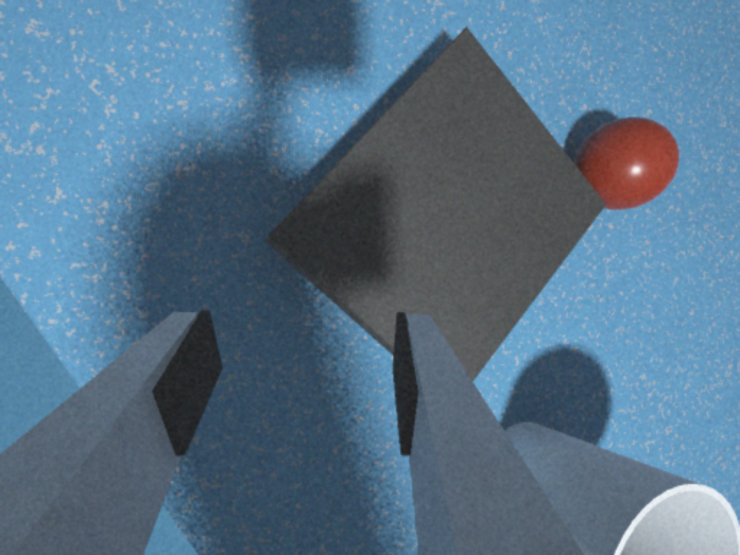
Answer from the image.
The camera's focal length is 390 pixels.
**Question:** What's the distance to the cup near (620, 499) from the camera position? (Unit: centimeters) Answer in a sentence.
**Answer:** That's 17.7cm.

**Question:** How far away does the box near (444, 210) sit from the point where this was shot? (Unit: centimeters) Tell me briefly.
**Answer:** About 20.2cm.

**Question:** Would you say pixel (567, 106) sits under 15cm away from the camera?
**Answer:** nope

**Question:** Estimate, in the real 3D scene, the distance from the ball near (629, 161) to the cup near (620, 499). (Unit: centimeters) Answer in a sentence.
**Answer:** It's about 18.2cm.

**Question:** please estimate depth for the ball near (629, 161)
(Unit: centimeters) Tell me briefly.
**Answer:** Depth: 23.0cm.

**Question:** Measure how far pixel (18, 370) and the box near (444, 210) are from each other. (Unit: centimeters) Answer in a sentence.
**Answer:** That's roughly 100.2cm.

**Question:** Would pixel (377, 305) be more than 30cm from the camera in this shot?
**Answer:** nope

